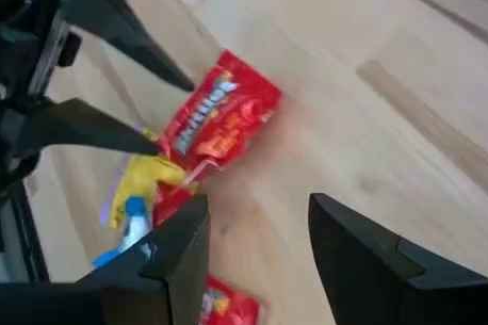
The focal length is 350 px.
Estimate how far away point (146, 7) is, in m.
0.293
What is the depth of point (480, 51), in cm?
14.6
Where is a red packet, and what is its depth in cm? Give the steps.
Position in the image: (232, 102)
Edge pixels: (183, 167), (256, 71)
Span in pixels = √((256 − 183)² + (167 − 71)²) = 121 px
Physical span ≈ 7.6 cm
Distance = focal length × physical span ÷ span in pixels = 350 × 7.6 ÷ 121 = 22.0 cm
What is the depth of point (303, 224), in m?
0.185
